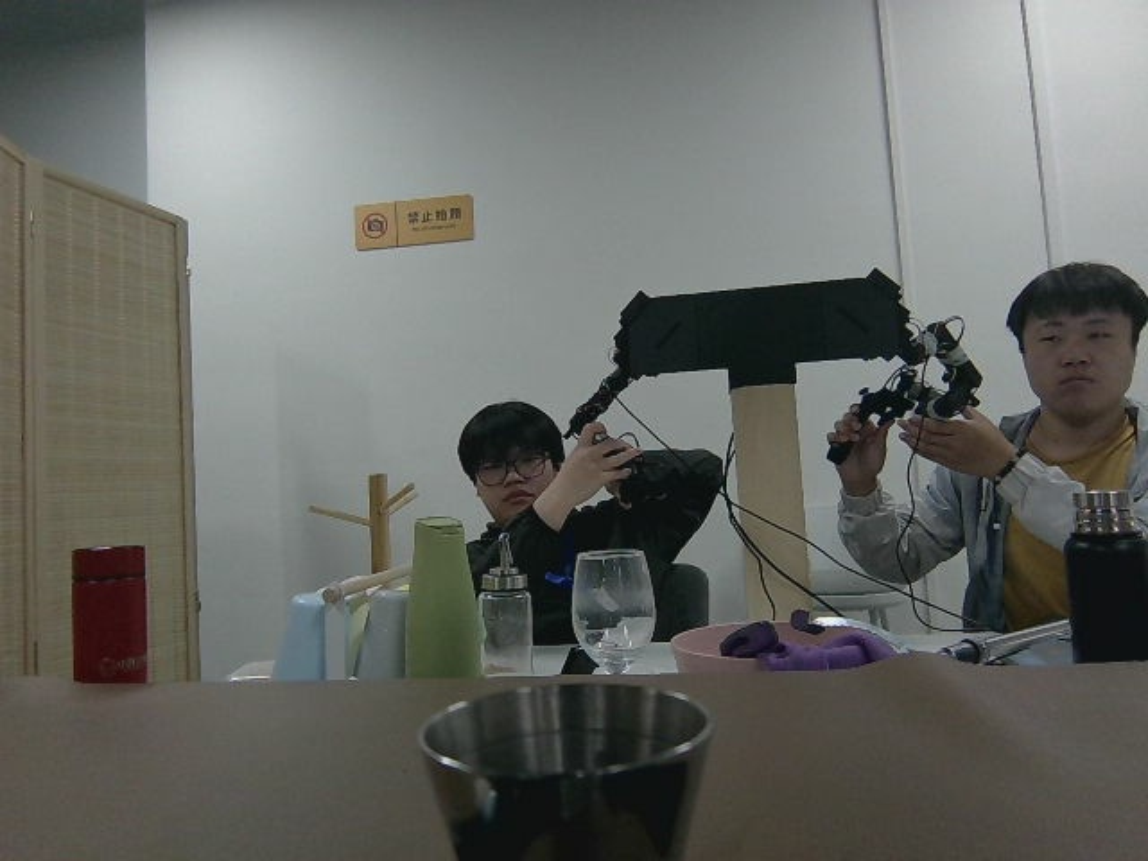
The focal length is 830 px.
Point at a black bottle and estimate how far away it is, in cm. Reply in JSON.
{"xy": [1105, 551], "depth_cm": 74.3}
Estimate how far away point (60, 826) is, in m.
0.417
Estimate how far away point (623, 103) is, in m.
2.661
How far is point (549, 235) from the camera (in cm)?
265.8
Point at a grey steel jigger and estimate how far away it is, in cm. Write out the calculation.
Pixel: (535, 799)
Opposite edges: (429, 772), (700, 772)
Size in pixels = 700 - 429 = 271 px
True size ~ 4.1 cm
Distance = focal length * true size / size in pixels = 830 * 4.1 / 271 = 12.6 cm
